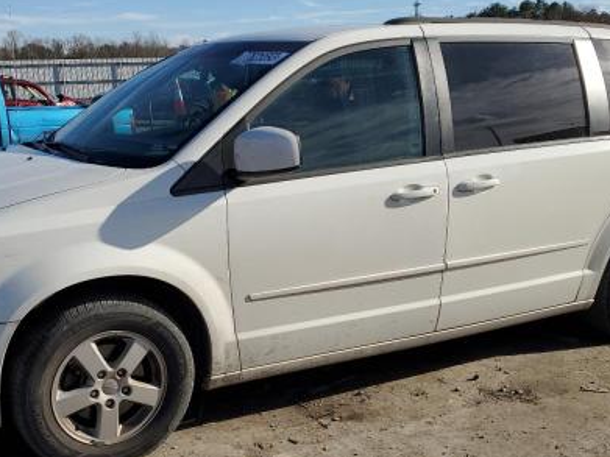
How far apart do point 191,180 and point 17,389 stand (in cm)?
107

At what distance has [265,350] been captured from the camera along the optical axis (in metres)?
3.63

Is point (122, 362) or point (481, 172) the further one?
point (481, 172)

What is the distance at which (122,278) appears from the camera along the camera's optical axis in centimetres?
326

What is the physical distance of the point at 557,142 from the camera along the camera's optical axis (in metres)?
4.39

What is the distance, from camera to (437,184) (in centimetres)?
393

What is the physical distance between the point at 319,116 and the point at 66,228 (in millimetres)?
1256

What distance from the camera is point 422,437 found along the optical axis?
3753mm

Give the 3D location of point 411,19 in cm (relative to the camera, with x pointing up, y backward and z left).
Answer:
(104, -416, -53)

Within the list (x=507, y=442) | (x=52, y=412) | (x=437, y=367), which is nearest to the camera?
(x=52, y=412)

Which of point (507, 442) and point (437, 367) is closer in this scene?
point (507, 442)

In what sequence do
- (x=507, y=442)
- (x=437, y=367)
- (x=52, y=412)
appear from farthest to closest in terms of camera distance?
(x=437, y=367)
(x=507, y=442)
(x=52, y=412)

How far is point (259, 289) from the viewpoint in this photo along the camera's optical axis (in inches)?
139

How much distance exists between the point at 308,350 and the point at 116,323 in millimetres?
947

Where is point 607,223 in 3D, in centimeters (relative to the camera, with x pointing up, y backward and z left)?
(2, -461, -167)

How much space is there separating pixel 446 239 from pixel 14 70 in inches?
989

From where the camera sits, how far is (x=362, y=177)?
374cm

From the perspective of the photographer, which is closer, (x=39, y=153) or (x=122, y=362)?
(x=122, y=362)

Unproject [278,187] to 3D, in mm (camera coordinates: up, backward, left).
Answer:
(174, -3534, 115)

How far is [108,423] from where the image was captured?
3302mm

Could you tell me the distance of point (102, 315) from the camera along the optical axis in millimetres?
3173

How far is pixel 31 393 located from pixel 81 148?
1303mm

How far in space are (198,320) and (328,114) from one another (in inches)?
43.3
